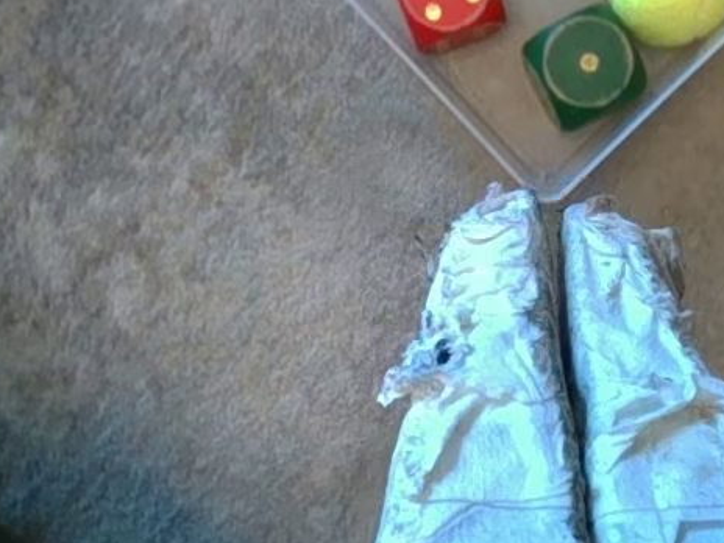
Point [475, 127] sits 549 mm from the camera.
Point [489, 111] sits 546 mm from the camera.
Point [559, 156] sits 539 mm from the camera.
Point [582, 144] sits 534 mm from the camera.
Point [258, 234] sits 568 mm from the camera.
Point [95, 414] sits 586 mm from the camera.
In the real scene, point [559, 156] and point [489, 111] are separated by 46 mm, point to point.
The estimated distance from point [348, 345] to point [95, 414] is 150 mm.
